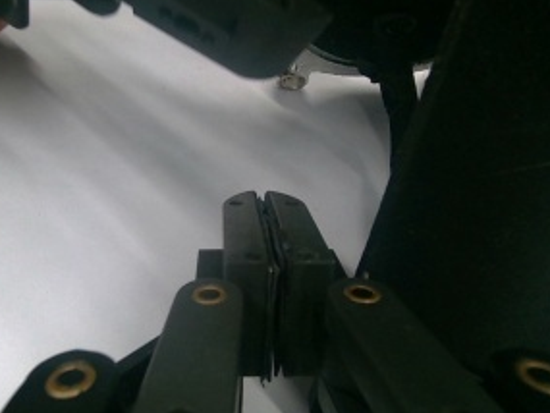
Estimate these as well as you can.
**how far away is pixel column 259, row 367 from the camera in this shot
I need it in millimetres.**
78

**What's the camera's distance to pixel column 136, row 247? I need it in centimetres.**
12.0

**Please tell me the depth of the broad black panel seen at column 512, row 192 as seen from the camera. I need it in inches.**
3.0

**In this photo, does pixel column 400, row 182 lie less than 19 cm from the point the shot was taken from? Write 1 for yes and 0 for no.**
1

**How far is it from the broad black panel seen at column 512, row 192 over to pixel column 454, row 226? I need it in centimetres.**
1.1

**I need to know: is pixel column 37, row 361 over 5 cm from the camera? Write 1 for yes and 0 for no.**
1

